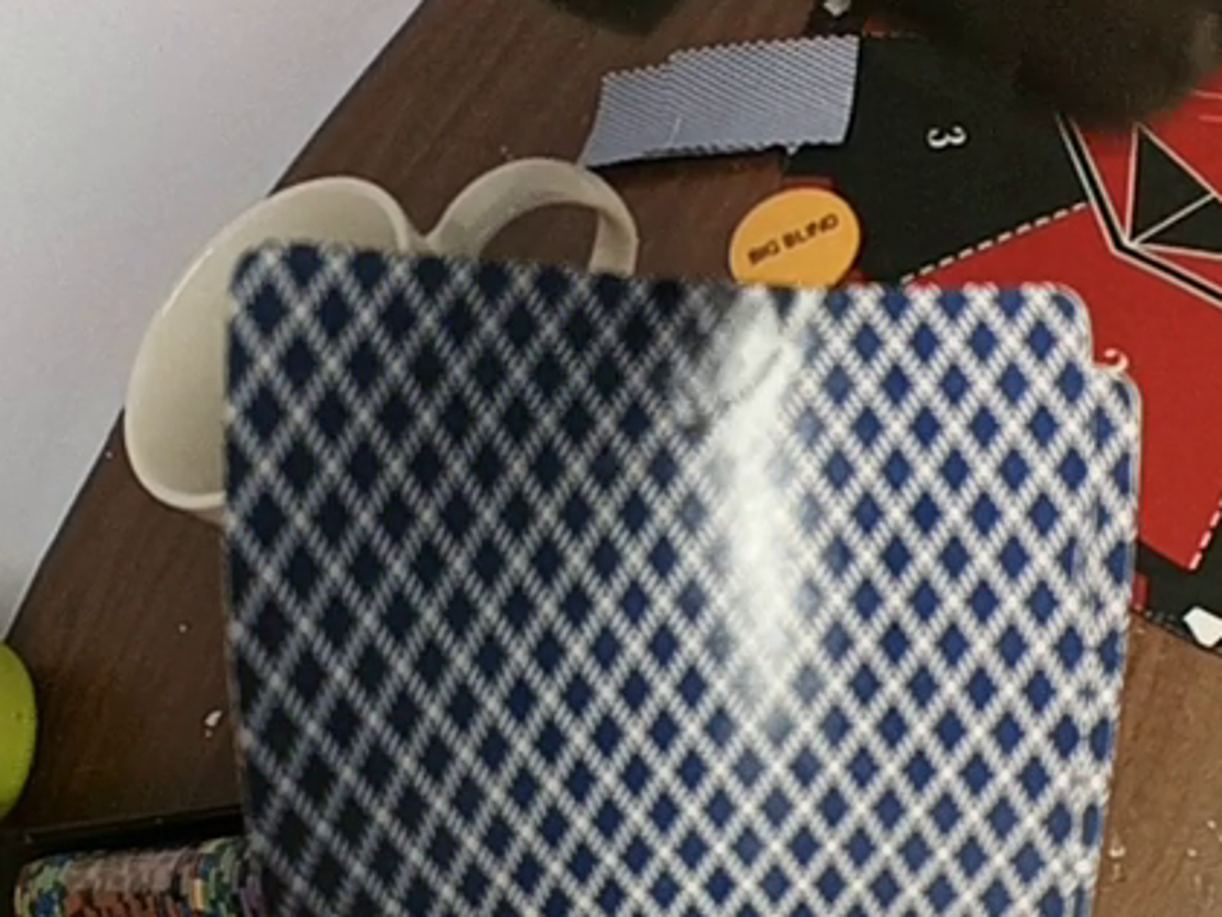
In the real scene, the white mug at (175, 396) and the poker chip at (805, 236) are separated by 22cm, point to point.
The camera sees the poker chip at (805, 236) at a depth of 34cm.
